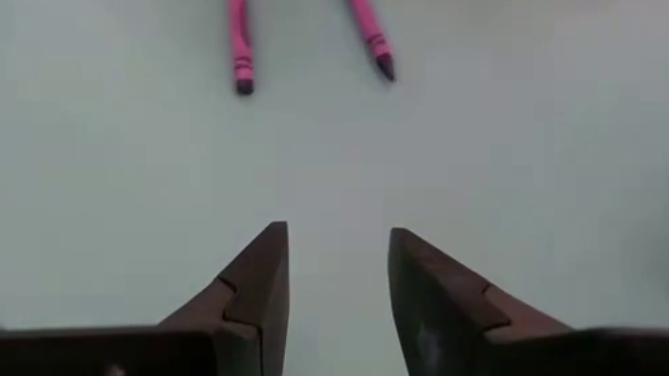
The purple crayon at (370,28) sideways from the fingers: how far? right by 0.9 inches
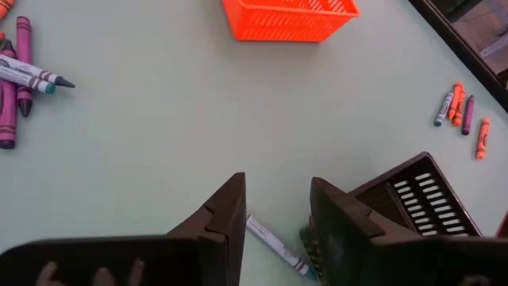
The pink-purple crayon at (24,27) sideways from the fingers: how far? left by 7.9 inches
